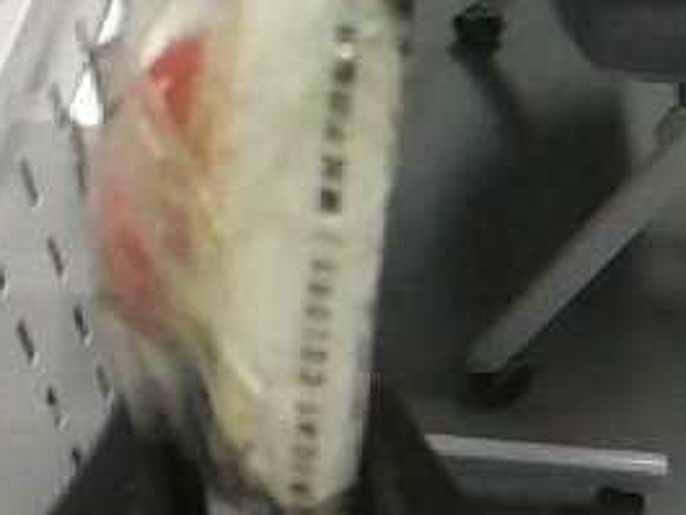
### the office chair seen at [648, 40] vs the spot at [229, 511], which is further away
The office chair seen at [648, 40].

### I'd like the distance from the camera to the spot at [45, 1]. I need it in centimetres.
Around 43.9 cm.

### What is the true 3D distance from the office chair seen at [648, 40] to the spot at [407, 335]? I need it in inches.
Around 19.7 in.

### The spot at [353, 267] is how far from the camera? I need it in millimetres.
Around 80 mm.

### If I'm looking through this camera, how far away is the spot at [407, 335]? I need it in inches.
Around 52.1 in.

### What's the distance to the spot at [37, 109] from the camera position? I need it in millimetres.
Around 459 mm.

